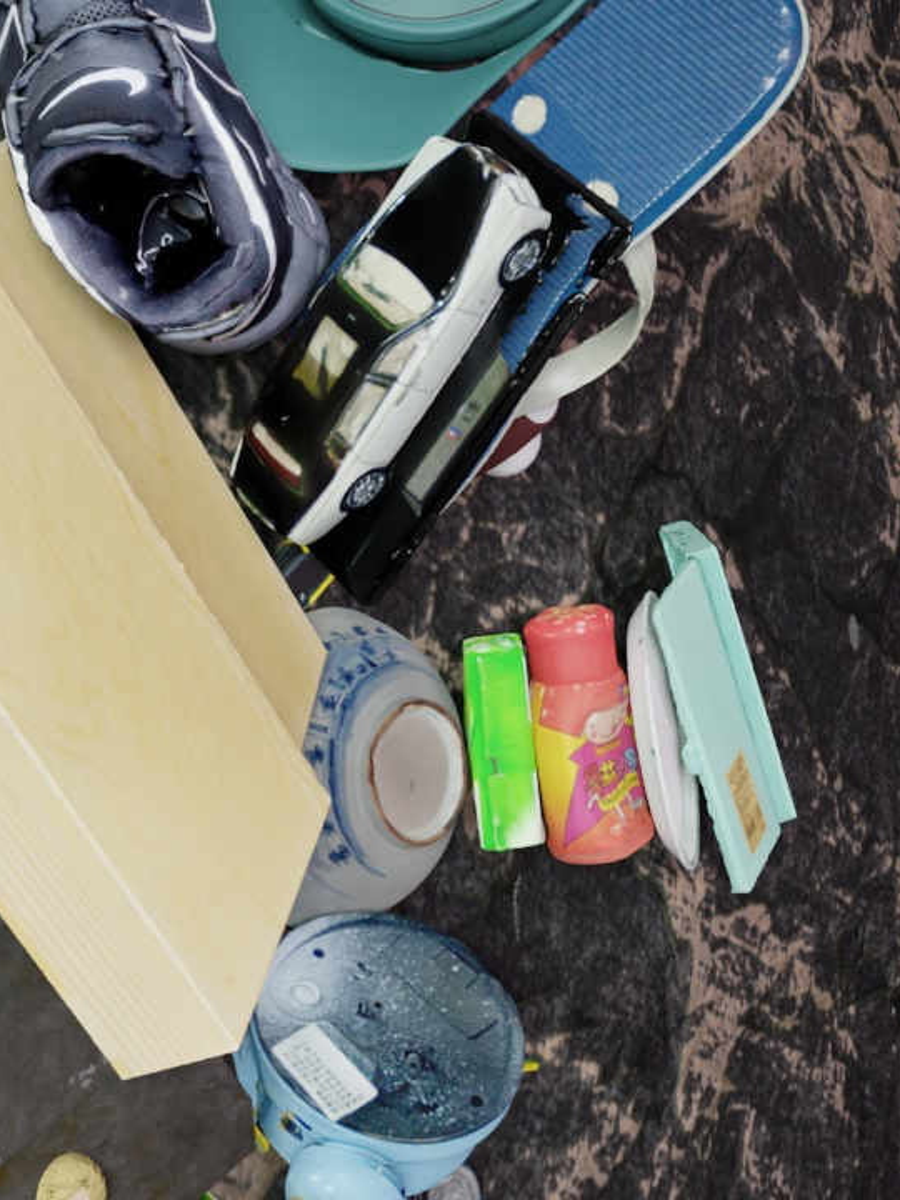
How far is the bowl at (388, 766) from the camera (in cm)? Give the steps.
Edge pixels: (357, 610), (337, 913)
Actual size ≈ 13.8 cm
Apparent size = √((357 − 337)² + (913 − 610)²) = 304 px
Focal length ≈ 1530 px
Depth = focal length × actual size ÷ apparent size = 1530 × 13.8 ÷ 304 = 69.5 cm
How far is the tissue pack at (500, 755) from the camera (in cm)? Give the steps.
Edge pixels: (490, 634), (514, 849)
Actual size ≈ 10.5 cm
Apparent size = √((514 − 490)² + (849 − 634)²) = 216 px
Depth = focal length × actual size ÷ apparent size = 1530 × 10.5 ÷ 216 = 74.4 cm
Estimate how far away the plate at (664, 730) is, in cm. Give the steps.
Edge pixels: (634, 612), (690, 871)
Actual size ≈ 14.9 cm
Apparent size = √((690 − 634)² + (871 − 612)²) = 265 px
Depth = focal length × actual size ÷ apparent size = 1530 × 14.9 ÷ 265 = 86.0 cm
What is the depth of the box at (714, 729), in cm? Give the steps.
Edge pixels: (663, 526), (764, 868)
Actual size ≈ 20.8 cm
Apparent size = √((764 − 663)² + (868 − 526)²) = 357 px
Depth = focal length × actual size ÷ apparent size = 1530 × 20.8 ÷ 357 = 89.1 cm
